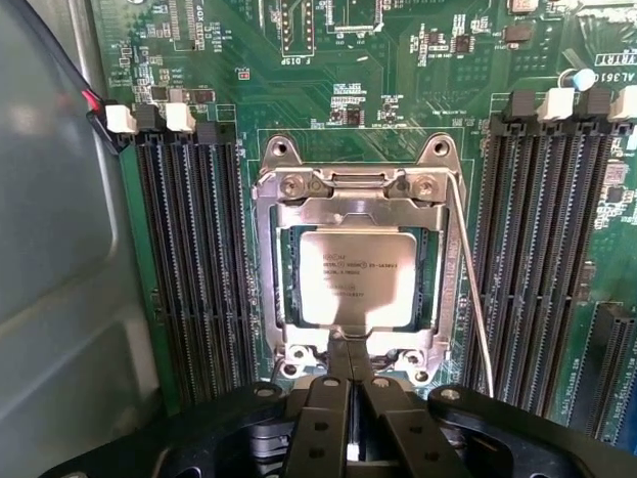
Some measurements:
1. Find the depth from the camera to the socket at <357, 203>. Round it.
Depth: 6 inches.
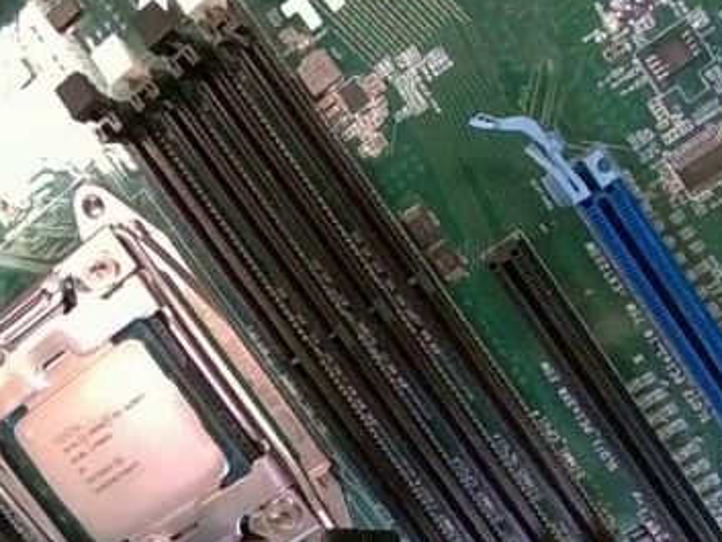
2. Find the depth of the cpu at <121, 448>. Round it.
Depth: 7 inches.
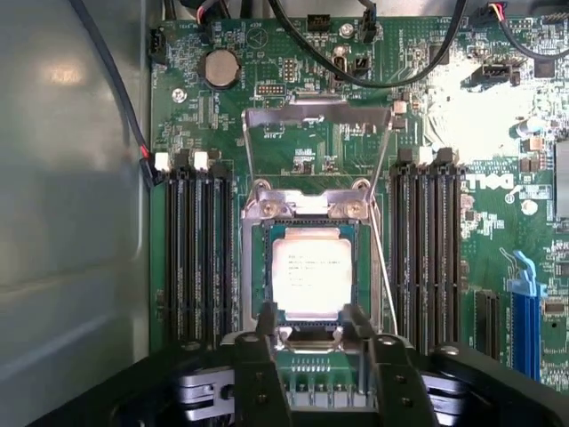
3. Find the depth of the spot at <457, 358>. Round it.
Depth: 4 inches.
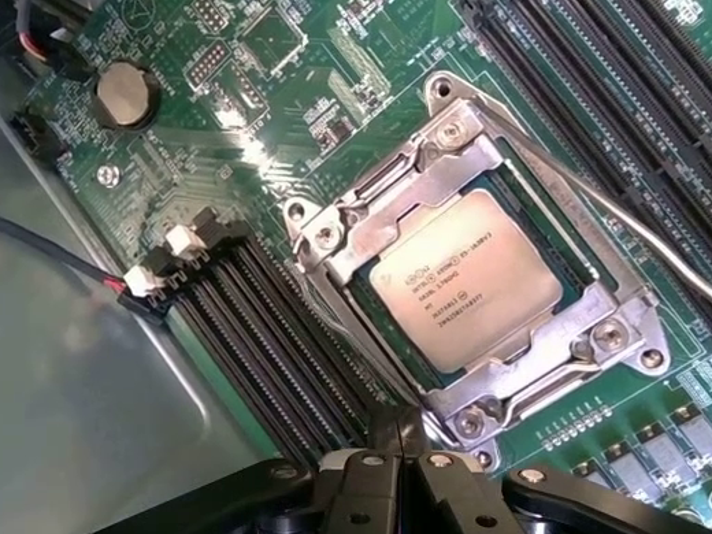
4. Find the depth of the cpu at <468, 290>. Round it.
Depth: 6 inches.
